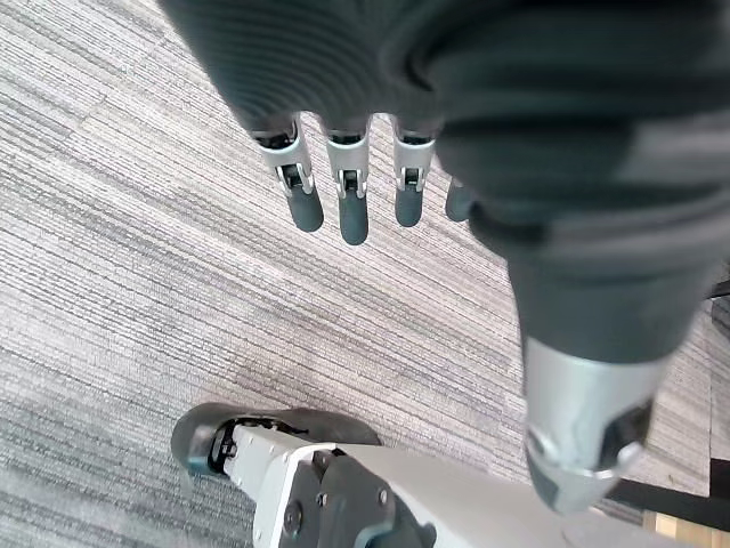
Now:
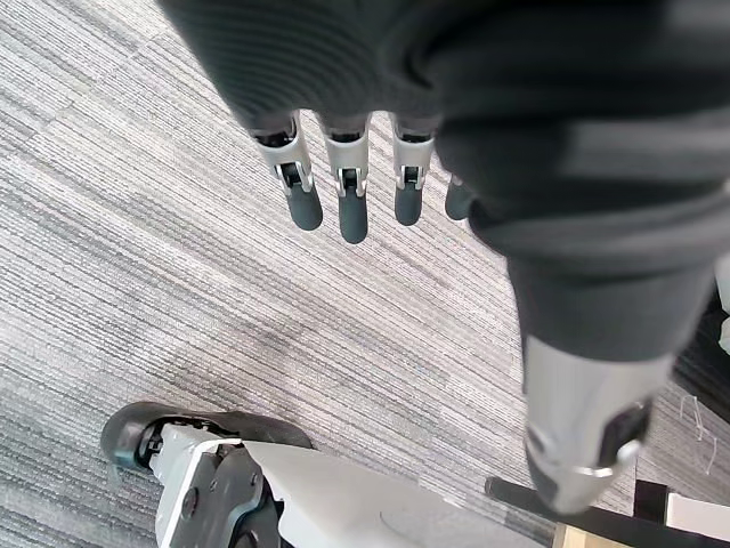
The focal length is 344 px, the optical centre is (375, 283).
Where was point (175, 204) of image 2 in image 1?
[218, 197]
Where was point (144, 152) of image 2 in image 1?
[182, 144]
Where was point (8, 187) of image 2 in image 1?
[51, 191]
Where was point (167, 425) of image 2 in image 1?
[238, 427]
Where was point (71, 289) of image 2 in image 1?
[125, 292]
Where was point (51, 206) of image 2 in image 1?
[96, 207]
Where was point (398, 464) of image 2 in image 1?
[466, 454]
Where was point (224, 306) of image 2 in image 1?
[277, 300]
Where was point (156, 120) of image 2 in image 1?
[191, 109]
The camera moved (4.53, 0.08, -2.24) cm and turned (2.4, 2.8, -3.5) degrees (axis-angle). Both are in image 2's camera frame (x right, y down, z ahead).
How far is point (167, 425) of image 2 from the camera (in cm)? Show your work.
Same point in image 1: (238, 427)
Lens distortion: small
Without the rotation = (238, 427) rotated by (-2.4, -2.8, 3.5) degrees = (206, 438)
Shift in x = 206 - 167 = 39 px
Pixels from centre = 206 - 375 = -169 px
Depth = (focal length * move right - pixels from centre * move ahead) / shift = (344 * 4.53 - (-169) * (-2.24)) / 39 = (1558.32 - 378.56) / 39 = 1179.76 / 39 = 30.3 cm
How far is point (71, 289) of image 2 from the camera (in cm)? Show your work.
Same point in image 1: (125, 292)
Lens distortion: small
Without the rotation = (125, 292) rotated by (-2.4, -2.8, 3.5) degrees = (98, 291)
Shift in x = 98 - 71 = 27 px
Pixels from centre = 98 - 375 = -277 px
Depth = (focal length * move right - pixels from centre * move ahead) / shift = (344 * 4.53 - (-277) * (-2.24)) / 27 = (1558.32 - 620.48) / 27 = 937.84 / 27 = 34.7 cm
